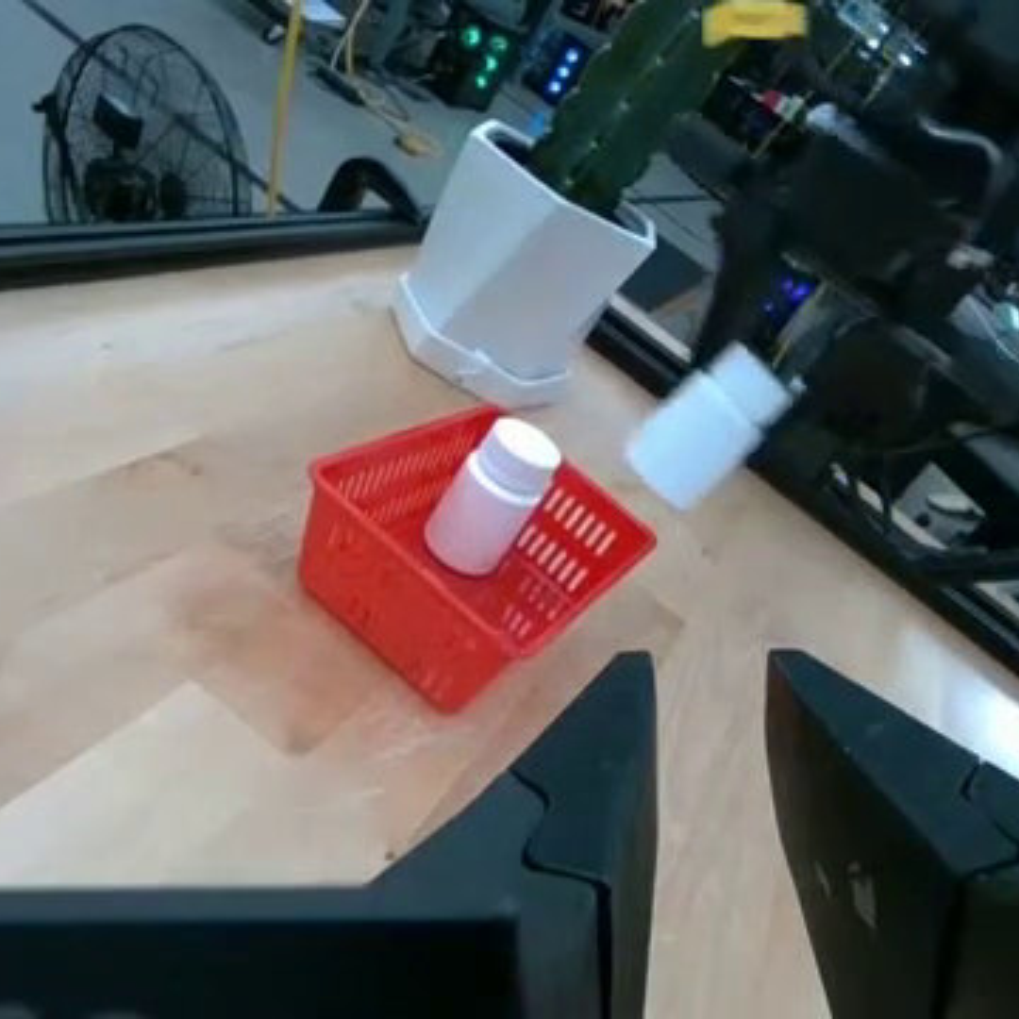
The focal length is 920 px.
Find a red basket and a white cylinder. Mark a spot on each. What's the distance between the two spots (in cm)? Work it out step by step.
Red basket: pixel (451, 624), depth ≈ 35.1 cm
White cylinder: pixel (493, 493), depth ≈ 41.7 cm
Offset in the image plane ≈ 5.2 cm
Depth offset = 41.7 - 35.1 = 6.6 cm
Straight-line distance = √(offset in the image plane² + depth offset²) = √(5.2² + 6.6²) = 8.4 cm
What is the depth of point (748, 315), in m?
0.386
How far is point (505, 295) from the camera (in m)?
0.569
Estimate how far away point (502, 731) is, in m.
0.387
